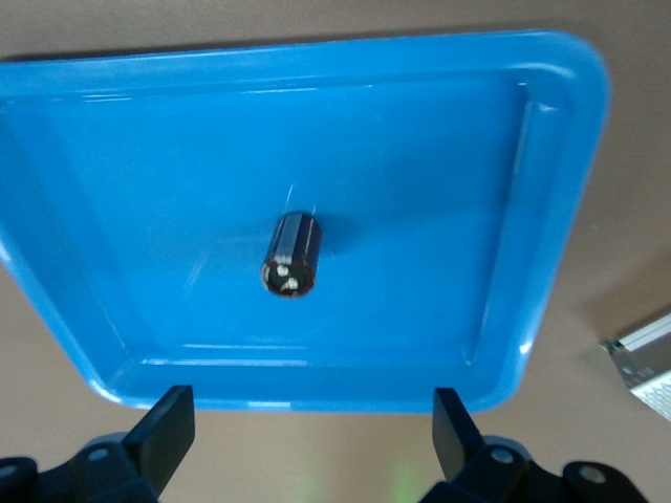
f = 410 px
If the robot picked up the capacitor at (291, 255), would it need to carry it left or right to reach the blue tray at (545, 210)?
Right.

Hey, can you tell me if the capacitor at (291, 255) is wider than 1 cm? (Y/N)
Y.

